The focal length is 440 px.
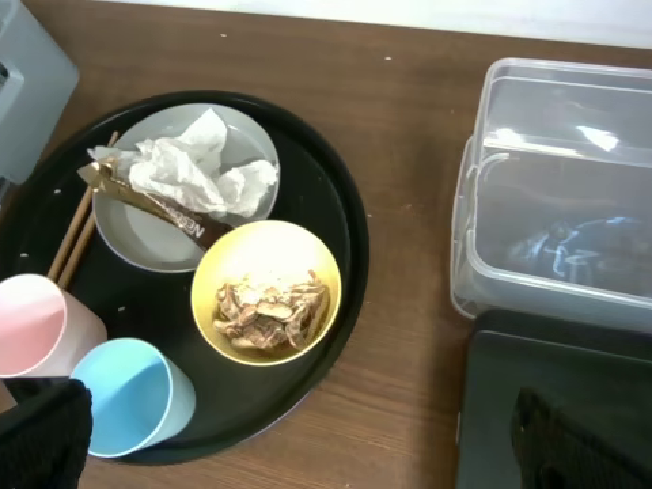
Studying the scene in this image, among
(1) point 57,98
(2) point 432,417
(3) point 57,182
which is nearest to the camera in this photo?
(2) point 432,417

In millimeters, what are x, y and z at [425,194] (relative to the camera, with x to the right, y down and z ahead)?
(95, -48, 433)

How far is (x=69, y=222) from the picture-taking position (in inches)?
17.14

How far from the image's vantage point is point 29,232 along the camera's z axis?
43.1cm

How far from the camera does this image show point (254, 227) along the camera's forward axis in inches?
14.59

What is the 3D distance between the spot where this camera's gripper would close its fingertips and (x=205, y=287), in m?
0.285

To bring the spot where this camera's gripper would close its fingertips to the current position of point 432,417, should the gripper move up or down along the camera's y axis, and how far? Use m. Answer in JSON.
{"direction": "down", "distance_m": 0.103}

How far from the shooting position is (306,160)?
447 millimetres

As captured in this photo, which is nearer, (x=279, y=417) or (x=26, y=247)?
(x=279, y=417)

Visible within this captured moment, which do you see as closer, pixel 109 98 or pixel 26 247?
pixel 26 247

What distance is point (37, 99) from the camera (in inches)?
18.01

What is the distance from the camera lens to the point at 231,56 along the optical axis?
51.6 centimetres

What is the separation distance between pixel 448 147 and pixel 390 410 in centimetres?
26.0

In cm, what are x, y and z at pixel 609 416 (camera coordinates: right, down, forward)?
(21.6, 13.1, 34.8)

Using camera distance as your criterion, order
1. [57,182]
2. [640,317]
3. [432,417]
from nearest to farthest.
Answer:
[640,317]
[432,417]
[57,182]

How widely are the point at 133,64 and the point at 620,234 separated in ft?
1.799

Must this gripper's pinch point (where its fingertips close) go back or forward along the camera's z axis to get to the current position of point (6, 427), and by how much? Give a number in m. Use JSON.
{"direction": "back", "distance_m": 0.027}

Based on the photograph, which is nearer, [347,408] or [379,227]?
[347,408]

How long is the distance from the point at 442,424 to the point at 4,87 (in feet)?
1.703

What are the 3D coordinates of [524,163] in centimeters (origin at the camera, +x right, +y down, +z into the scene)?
(19.1, -7.8, 43.6)

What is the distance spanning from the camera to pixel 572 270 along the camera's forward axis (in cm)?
39.4

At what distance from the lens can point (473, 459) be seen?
34.1 cm

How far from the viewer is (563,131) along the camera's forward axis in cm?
41.7

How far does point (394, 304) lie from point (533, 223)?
0.149 m

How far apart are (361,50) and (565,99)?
0.749 feet

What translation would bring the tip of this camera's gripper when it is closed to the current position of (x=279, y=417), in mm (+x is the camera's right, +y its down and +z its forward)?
(-31, 100, 247)

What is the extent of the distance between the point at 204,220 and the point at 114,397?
0.161m
